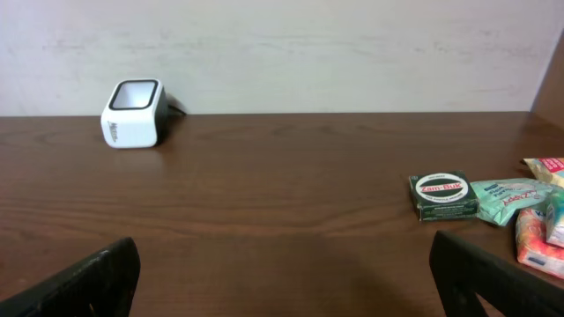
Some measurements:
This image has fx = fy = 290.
Prompt: Give me the depth of the dark green Zam-Buk box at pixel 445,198. (Unit: millimetres)
Response: about 333 mm

Prompt: Compute the lateral displacement of the dark green Zam-Buk box from the center of the fingertips. (Unit: millimetres)
Response: 193 mm to the right

Prompt: Is the packet at pixel 506,195 positioned to the left or right of the gripper in this frame?
Response: right

